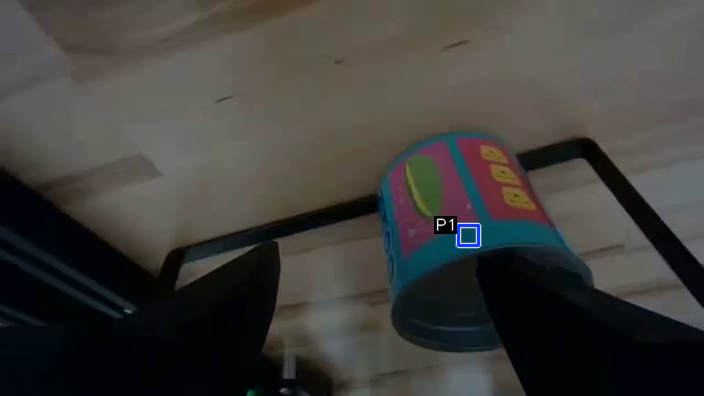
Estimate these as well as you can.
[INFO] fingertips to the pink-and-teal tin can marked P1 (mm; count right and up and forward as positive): (22, 11, -4)
